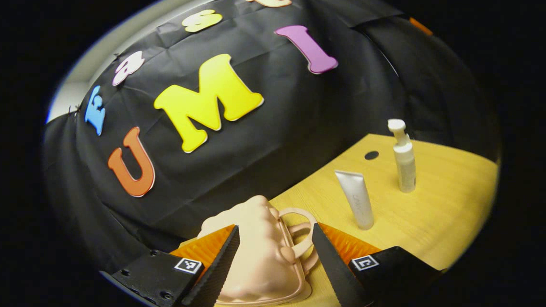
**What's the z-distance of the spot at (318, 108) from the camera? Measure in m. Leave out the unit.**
0.494

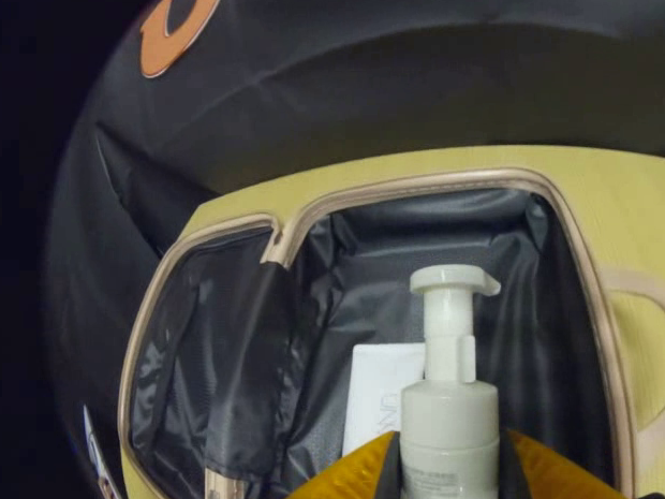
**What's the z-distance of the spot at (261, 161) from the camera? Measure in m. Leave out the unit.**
0.625

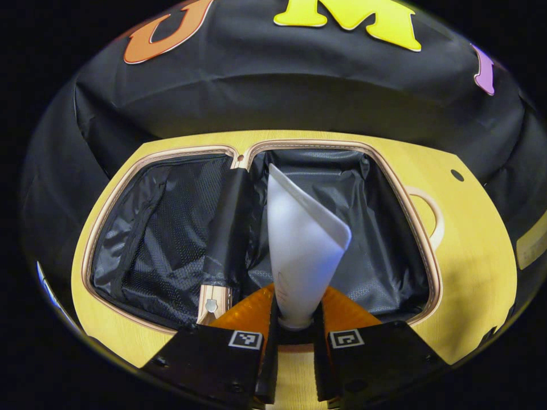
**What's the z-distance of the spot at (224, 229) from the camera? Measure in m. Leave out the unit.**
0.169

